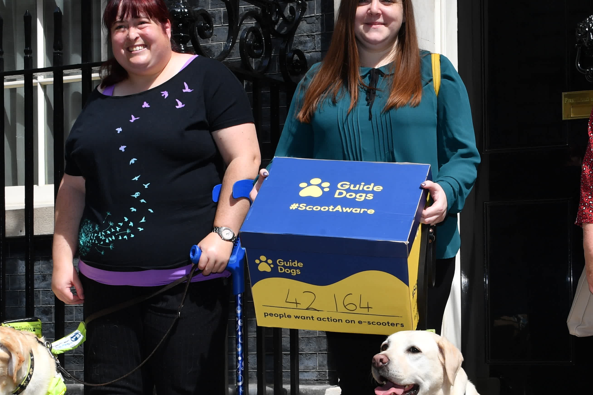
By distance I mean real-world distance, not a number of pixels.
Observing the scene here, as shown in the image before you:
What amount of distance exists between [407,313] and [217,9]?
309 centimetres

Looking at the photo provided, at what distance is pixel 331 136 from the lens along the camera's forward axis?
135 inches

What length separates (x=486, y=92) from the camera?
5.24 meters

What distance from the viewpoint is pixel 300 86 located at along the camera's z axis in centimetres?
360

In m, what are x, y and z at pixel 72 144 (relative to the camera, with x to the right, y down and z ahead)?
(-0.78, -0.19, 3.88)

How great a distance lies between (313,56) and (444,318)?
57.5 inches

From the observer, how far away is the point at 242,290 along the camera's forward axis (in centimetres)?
384

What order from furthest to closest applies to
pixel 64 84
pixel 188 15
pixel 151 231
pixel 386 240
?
pixel 64 84 → pixel 188 15 → pixel 151 231 → pixel 386 240

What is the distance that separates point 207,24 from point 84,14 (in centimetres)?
72

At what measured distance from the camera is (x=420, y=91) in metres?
3.35

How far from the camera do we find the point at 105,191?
3.76 metres

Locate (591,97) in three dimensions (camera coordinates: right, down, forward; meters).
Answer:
(1.39, -0.47, 4.94)

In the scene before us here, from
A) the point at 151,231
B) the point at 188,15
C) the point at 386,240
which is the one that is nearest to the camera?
the point at 386,240

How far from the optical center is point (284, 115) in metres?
5.42

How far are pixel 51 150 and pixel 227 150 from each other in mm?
3000

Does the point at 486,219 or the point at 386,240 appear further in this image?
the point at 486,219

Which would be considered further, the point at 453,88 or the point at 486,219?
the point at 486,219

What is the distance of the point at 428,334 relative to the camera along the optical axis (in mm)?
2947

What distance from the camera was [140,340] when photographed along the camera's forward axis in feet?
12.5

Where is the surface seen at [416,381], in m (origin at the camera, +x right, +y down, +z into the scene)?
(0.33, 0.51, 2.90)

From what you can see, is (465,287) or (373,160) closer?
(373,160)

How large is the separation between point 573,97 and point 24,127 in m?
3.23

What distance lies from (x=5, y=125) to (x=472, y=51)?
291cm
